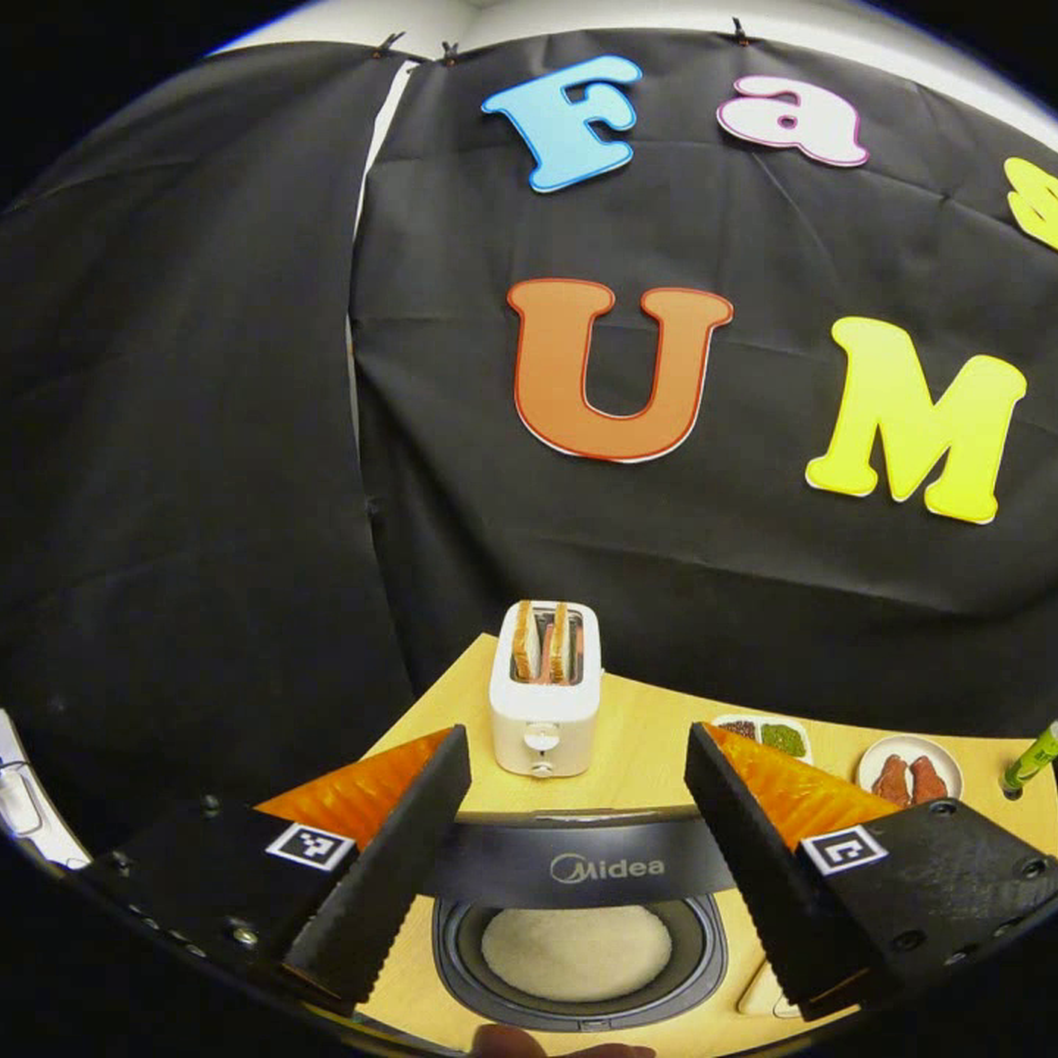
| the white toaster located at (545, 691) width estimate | 11 centimeters |
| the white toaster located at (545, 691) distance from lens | 44 centimeters |
